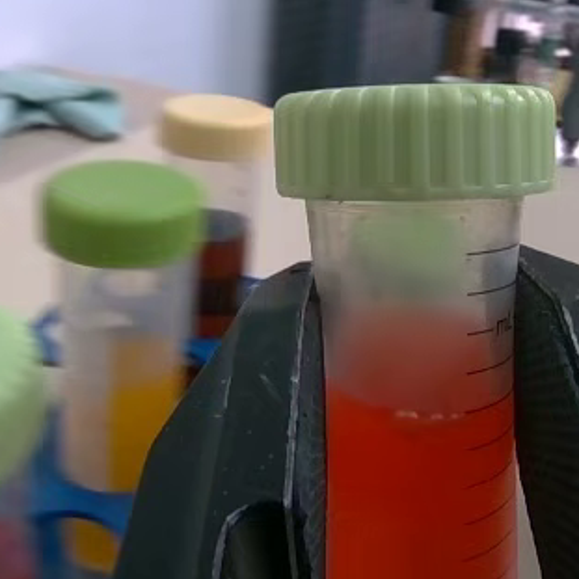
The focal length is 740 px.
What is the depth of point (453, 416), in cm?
8.5
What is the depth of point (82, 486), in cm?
17.6
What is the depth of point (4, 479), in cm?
10.0
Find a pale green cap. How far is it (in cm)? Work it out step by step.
Pixel: (388, 142)
Edges: (276, 142), (553, 142)
Size in the image = 553 - 276 = 277 px
Physical size: about 3.2 cm
Distance from the camera = focal length * physical size / size in the image = 740 * 3.2 / 277 = 8.5 cm
